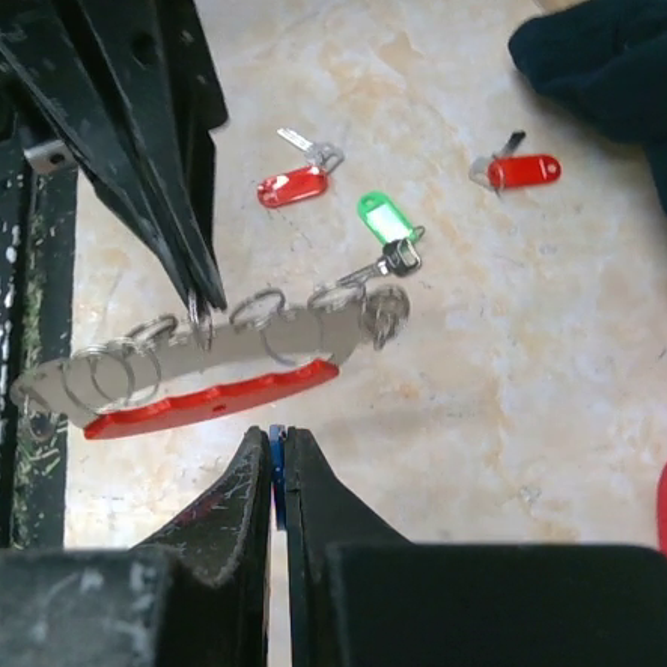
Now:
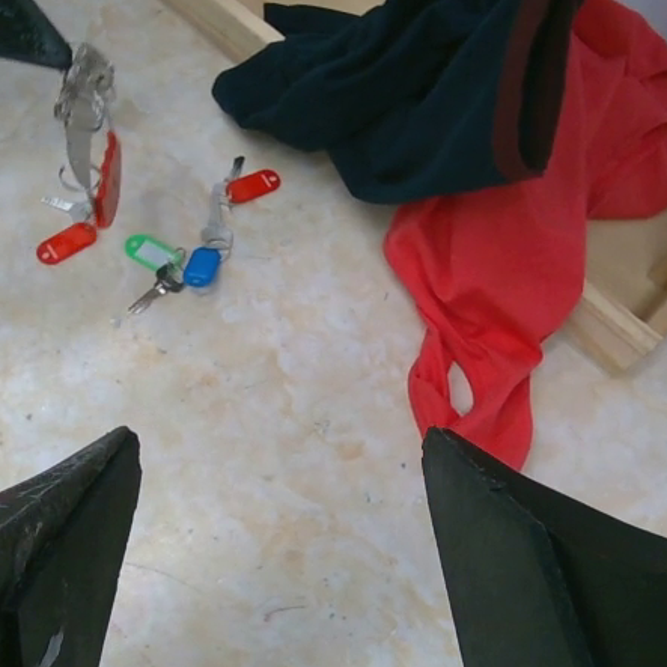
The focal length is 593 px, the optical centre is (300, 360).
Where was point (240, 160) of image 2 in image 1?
[519, 135]
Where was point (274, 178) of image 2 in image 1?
[554, 167]
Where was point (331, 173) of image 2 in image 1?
[635, 177]
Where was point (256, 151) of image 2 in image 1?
[540, 126]
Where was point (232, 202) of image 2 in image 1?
[494, 184]
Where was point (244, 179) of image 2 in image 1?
[517, 160]
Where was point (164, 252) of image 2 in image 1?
[401, 224]
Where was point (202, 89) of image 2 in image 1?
[496, 37]
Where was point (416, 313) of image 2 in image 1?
out of view
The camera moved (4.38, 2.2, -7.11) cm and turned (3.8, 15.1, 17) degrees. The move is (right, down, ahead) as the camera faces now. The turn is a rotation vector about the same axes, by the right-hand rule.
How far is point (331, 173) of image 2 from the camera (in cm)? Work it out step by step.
Same point in image 1: (635, 177)
Lens distortion: small
Without the rotation = (635, 177) rotated by (-3.8, -15.1, -17) degrees = (396, 175)
Shift in x = 396 − 331 = 65 px
Pixels from centre = 396 − 300 = 96 px
Depth = (focal length × move right − pixels from centre × move ahead) ÷ shift = (593 × 4.38 − 96 × (-7.11)) ÷ 65 = (2597.34 − (-682.56)) ÷ 65 = 3279.9 ÷ 65 = 50.5 cm
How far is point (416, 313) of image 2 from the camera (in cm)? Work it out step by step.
Same point in image 1: out of view, so can't triangulate
Depth by eye ≈ 45.4 cm
